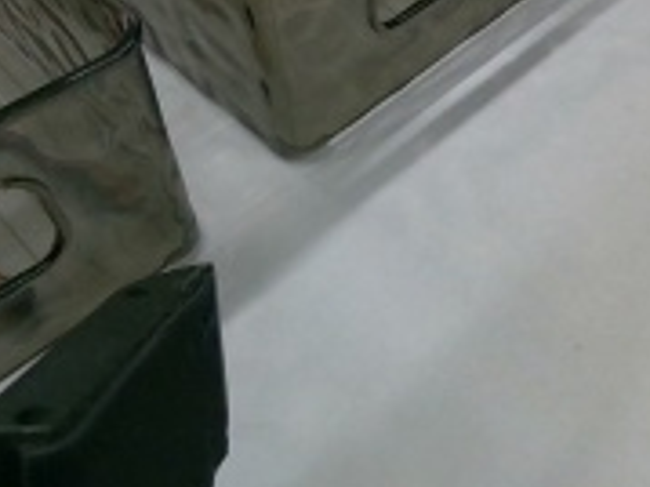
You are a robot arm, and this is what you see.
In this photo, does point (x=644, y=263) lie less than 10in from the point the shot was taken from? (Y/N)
Y
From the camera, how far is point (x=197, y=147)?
10.1in
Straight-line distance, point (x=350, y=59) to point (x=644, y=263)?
4.1in
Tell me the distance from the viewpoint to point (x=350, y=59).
9.1in
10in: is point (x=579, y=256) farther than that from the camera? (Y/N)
N
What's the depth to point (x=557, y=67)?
10.4in
